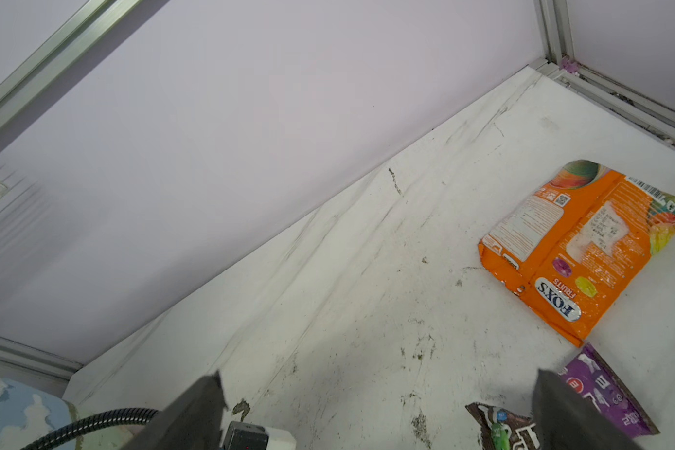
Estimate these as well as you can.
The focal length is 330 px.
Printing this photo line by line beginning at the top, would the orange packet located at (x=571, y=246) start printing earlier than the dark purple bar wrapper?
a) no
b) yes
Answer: b
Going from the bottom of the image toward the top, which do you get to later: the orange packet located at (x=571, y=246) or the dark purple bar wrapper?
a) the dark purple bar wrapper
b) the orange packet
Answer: b
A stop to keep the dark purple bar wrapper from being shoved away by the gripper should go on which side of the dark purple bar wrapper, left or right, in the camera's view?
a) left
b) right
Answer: b
